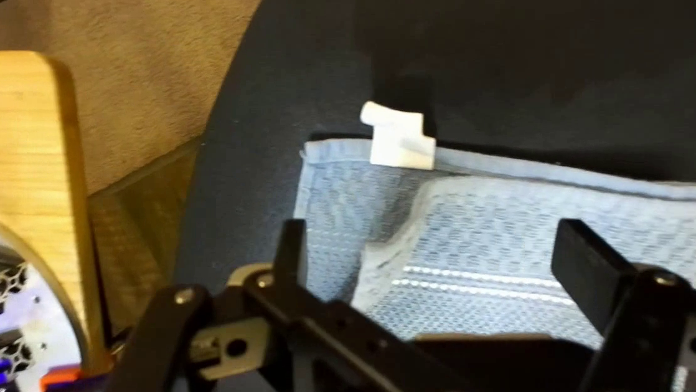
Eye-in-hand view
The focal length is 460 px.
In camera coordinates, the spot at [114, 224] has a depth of 117.3 cm.
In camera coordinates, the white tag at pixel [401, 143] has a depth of 24.4 cm.
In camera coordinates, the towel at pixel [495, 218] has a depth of 23.3 cm.
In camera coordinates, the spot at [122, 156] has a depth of 113.2 cm.
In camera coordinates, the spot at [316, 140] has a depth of 27.2 cm.
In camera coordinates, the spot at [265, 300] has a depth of 10.7 cm.
